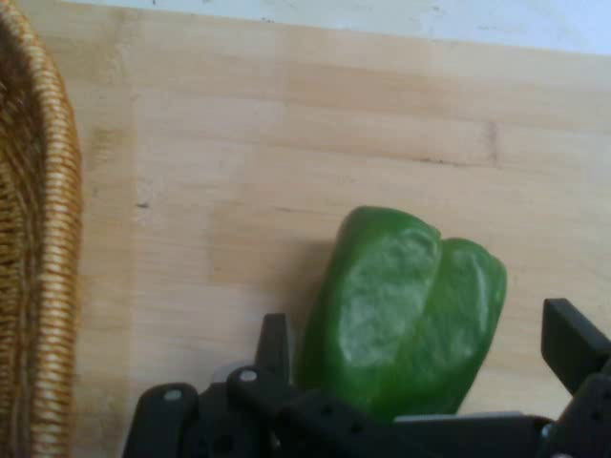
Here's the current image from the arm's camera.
### Compute the depth of the green pepper near (407, 320) in camera coordinates.
20.2 centimeters

### Which has the lower depth value, point (432, 328) or point (150, 127)?
point (432, 328)

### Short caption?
Green bell pepper on a wooden surface

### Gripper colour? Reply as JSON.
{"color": "black"}

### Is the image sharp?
No, it looks slightly soft and low in resolution.

### How far would I have to move to get from point (150, 127) to point (353, 347) in a straight line?
15.5 centimeters

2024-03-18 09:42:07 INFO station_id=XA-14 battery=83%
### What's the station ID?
The station ID is XA-14.

### Distance between point (366, 264) and the green pepper near (407, 320) please
2.4 centimeters

